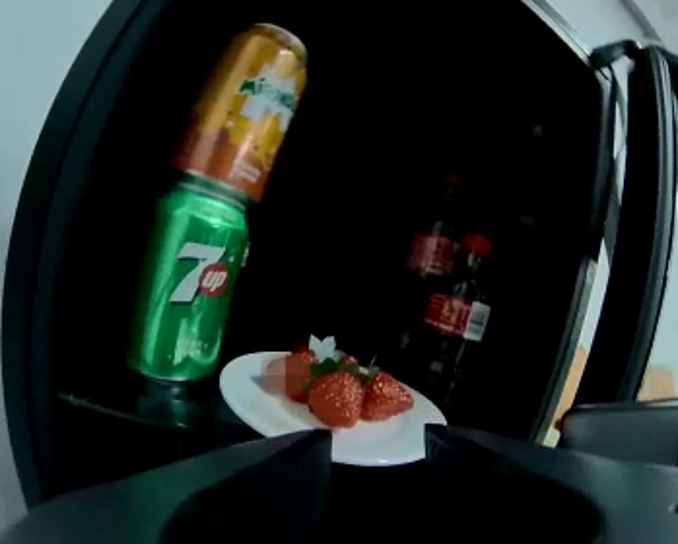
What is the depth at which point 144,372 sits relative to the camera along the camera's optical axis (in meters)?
0.129

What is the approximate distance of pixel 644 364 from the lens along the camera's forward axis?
0.502 ft

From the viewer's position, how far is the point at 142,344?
129mm

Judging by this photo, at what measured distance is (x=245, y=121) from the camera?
0.442 ft

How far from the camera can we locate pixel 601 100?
6.47 inches

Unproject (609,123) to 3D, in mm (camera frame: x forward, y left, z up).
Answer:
(173, -225, 130)

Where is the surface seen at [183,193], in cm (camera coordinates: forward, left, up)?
(13.0, 7.3, 3.7)

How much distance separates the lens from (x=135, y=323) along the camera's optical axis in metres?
0.129

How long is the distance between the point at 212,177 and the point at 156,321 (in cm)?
7.3

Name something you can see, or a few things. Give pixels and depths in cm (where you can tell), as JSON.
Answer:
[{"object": "plate", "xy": [377, 445]}, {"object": "orange can", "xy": [241, 107], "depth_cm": 13.3}, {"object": "green can", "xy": [189, 286], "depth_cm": 13.3}]

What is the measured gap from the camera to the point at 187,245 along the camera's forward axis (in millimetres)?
130

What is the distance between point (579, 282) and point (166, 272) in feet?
0.954

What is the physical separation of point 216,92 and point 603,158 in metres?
0.292

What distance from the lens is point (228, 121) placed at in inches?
5.20

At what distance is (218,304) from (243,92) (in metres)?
0.106
